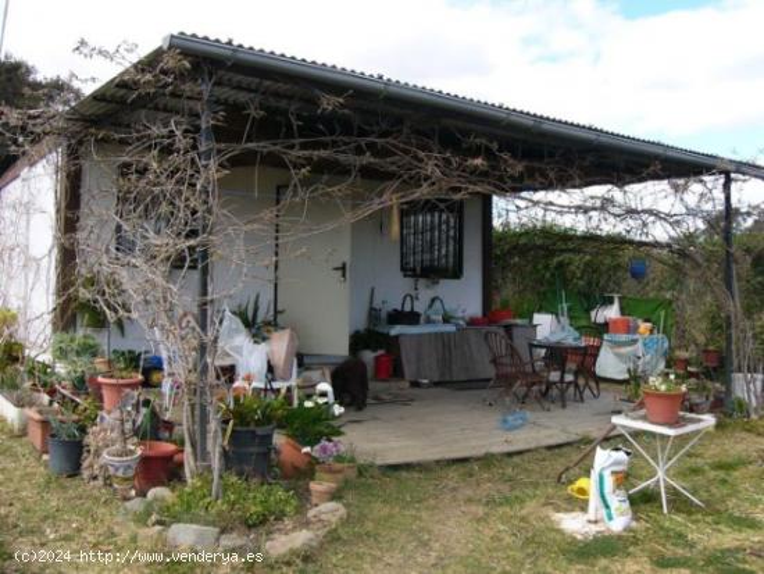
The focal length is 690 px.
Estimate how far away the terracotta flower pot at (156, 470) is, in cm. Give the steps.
Edge pixels: (145, 440), (145, 493)
True size ≈ 33.5 cm
Apparent size = 493 - 440 = 53 px
Depth = focal length · true size / apparent size = 690 · 33.5 / 53 = 436.1 cm
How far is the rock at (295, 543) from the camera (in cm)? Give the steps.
Edge pixels: (263, 550), (318, 536)
True size ≈ 28.9 cm
Apparent size = √((318 - 263)² + (550 - 536)²) = 57 px
Depth = focal length · true size / apparent size = 690 · 28.9 / 57 = 349.8 cm
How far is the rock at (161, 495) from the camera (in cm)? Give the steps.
Edge pixels: (145, 495), (173, 494)
True size ≈ 16.9 cm
Apparent size = √((173 - 145)² + (495 - 494)²) = 28 px
Depth = focal length · true size / apparent size = 690 · 16.9 / 28 = 416.5 cm
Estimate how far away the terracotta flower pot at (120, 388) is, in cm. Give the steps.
Edge pixels: (96, 380), (142, 380)
True size ≈ 34.3 cm
Apparent size = 142 - 96 = 46 px
Depth = focal length · true size / apparent size = 690 · 34.3 / 46 = 514.5 cm
